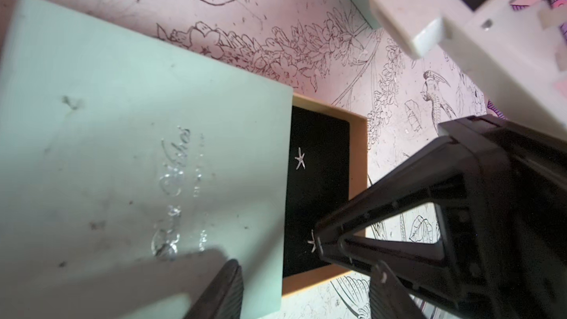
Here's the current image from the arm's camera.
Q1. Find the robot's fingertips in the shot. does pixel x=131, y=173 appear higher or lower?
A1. higher

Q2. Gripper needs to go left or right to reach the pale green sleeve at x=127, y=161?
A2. left

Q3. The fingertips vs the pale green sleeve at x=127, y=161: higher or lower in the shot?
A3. lower

